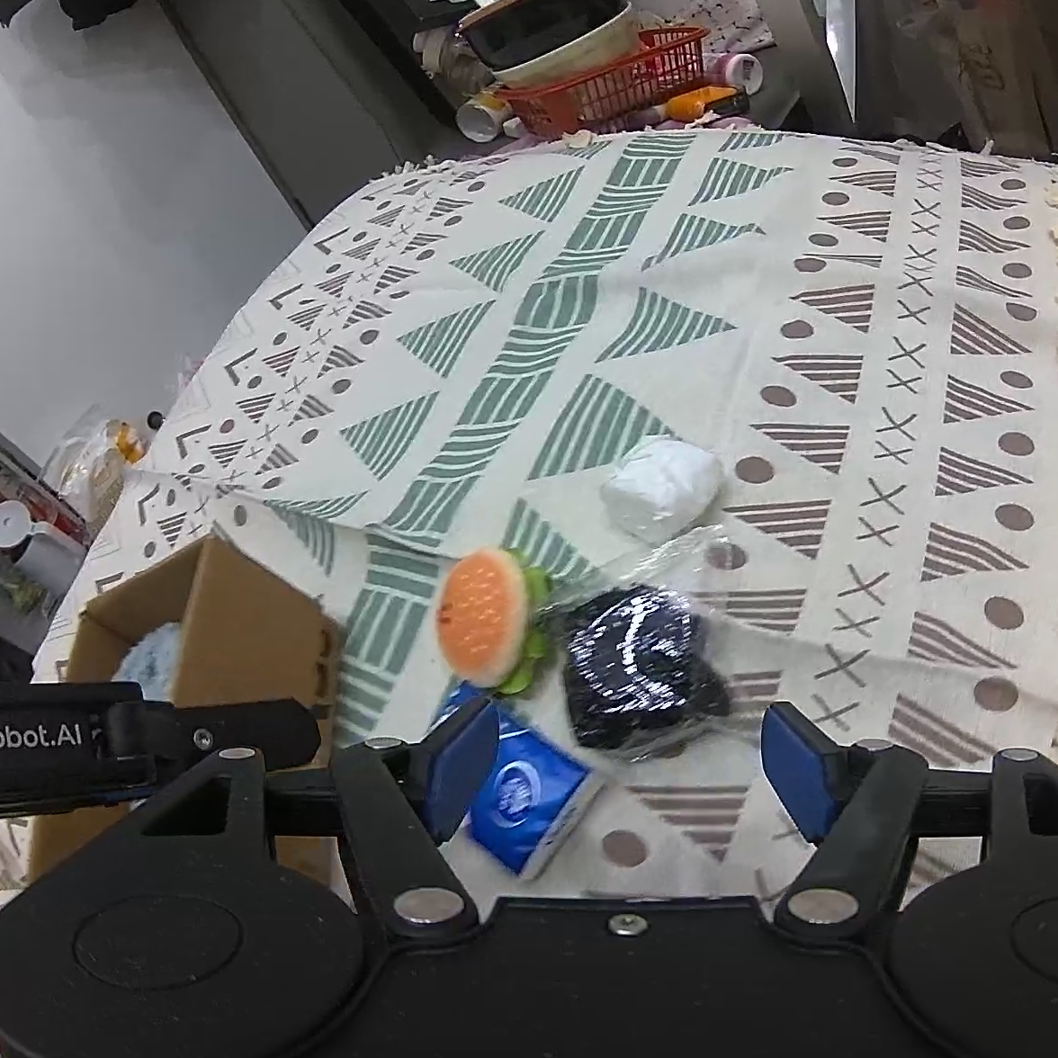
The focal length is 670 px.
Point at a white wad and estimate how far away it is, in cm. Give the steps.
Pixel: (661, 488)
Endpoints: (615, 528), (707, 450)
Size in the image = sqrt((707 - 615)^2 + (528 - 450)^2) = 121 px
Real size: about 5.4 cm
Distance = focal length * real size / size in the image = 670 * 5.4 / 121 = 29.9 cm
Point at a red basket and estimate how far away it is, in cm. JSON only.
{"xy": [617, 82], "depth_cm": 52.8}
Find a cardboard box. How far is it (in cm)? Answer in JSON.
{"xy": [247, 623], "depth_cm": 27.3}
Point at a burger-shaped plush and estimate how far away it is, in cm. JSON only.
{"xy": [483, 618], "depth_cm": 27.7}
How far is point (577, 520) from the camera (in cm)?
32.3
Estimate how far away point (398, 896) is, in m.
0.06
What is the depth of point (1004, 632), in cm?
24.2
